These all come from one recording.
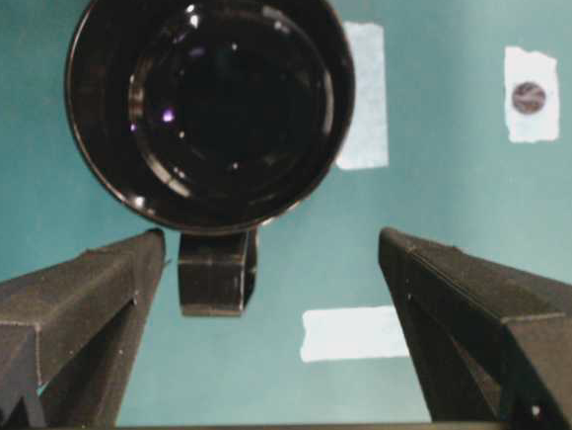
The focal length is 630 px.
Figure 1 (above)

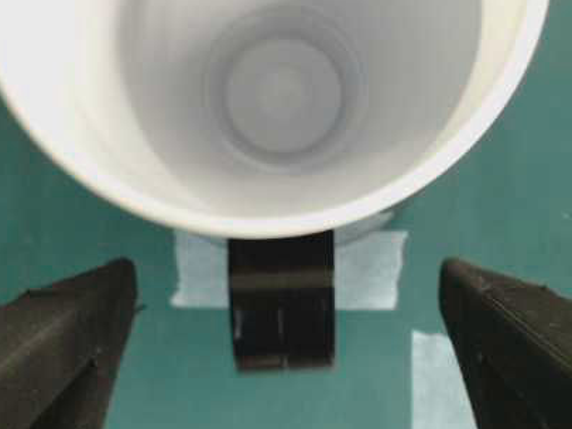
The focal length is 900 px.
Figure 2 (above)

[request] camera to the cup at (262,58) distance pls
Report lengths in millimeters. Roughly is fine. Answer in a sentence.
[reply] The camera is separated from the cup at (262,58) by 209 mm.
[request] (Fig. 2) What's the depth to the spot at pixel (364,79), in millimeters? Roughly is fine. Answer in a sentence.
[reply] The camera is separated from the spot at pixel (364,79) by 195 mm.
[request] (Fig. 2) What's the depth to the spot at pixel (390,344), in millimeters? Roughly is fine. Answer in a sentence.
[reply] The distance from the camera to the spot at pixel (390,344) is 203 mm.
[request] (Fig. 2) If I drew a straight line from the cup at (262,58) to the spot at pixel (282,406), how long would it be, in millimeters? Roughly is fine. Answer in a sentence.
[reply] The distance of the cup at (262,58) from the spot at pixel (282,406) is about 80 mm.
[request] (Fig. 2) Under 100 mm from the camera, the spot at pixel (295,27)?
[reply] No.
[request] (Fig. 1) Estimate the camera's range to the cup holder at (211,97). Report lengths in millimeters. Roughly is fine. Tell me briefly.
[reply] The cup holder at (211,97) sits 208 mm from the camera.
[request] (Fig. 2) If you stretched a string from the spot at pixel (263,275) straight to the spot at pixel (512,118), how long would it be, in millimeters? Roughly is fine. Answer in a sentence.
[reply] A string stretched from the spot at pixel (263,275) to the spot at pixel (512,118) would measure 90 mm.
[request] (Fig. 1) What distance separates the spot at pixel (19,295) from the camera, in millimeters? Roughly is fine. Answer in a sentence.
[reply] The estimated depth of the spot at pixel (19,295) from the camera is 99 mm.
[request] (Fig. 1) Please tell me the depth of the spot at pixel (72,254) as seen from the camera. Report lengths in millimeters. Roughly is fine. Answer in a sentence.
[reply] The depth at the spot at pixel (72,254) is 225 mm.
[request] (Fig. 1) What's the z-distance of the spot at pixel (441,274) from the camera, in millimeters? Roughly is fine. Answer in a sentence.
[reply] The camera is separated from the spot at pixel (441,274) by 115 mm.
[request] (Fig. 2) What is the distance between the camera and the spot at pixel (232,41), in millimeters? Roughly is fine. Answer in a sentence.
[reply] Looking through the camera, the spot at pixel (232,41) is about 204 mm away.
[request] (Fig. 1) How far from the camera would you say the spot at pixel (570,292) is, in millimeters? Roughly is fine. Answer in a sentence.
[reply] The spot at pixel (570,292) is at a depth of 98 mm.
